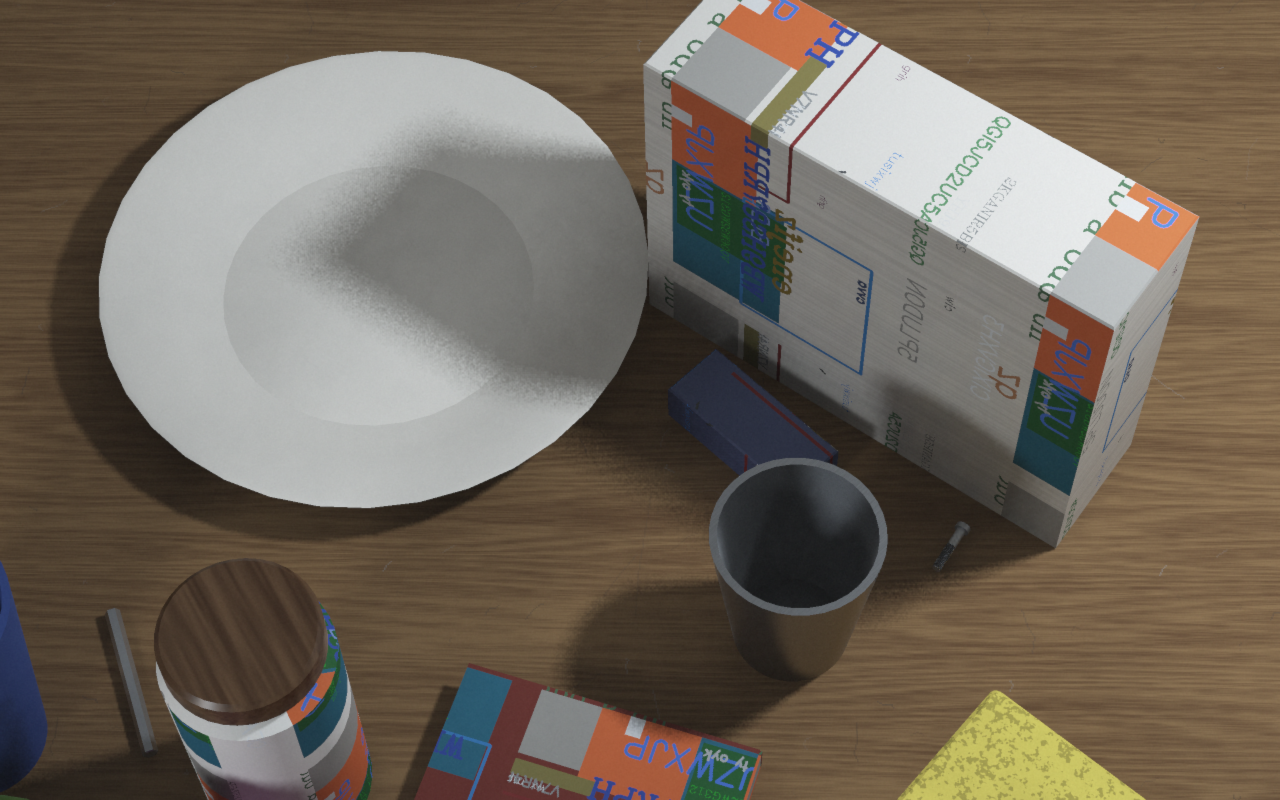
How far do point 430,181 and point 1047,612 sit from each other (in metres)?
0.333

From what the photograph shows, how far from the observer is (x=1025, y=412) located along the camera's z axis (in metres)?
0.950

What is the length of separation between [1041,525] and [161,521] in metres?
0.359

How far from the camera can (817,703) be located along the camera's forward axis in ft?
3.217

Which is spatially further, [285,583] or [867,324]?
[867,324]

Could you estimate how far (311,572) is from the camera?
1.014 m

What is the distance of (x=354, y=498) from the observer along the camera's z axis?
1.006m

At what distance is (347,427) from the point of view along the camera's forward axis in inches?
41.09

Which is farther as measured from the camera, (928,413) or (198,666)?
(928,413)

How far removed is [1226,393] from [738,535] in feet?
0.763

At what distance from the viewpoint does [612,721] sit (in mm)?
963

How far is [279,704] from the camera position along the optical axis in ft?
2.765

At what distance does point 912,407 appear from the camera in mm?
1001

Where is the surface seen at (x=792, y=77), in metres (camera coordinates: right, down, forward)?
(0.057, -0.120, 0.932)

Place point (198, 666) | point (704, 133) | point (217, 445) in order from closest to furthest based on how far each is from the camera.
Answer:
1. point (198, 666)
2. point (704, 133)
3. point (217, 445)

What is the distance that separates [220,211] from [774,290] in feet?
0.850

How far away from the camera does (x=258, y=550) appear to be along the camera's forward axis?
40.15 inches

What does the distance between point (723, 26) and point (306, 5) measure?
294 mm

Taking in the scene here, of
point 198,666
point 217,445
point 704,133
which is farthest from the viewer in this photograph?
point 217,445

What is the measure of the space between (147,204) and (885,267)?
13.46 inches

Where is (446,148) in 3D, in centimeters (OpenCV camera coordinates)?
(-8.6, -11.2, 111.4)

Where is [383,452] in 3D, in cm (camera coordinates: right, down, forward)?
(-10.6, 2.2, 103.1)

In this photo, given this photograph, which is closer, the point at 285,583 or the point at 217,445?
the point at 285,583
